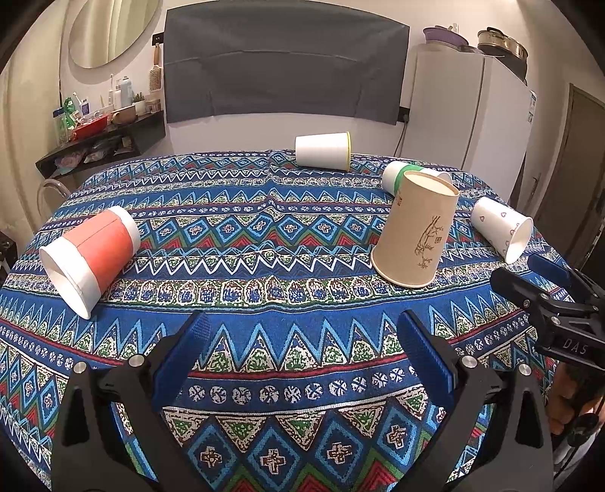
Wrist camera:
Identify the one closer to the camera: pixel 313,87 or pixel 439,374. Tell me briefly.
Of pixel 313,87 and pixel 439,374, the lower depth value goes to pixel 439,374.

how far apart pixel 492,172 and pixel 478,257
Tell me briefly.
The distance of pixel 492,172 from pixel 478,257 is about 34.2 in.

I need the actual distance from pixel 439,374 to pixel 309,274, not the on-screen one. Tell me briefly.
The 3D distance between pixel 439,374 and pixel 309,274 comes to 5.6 in.

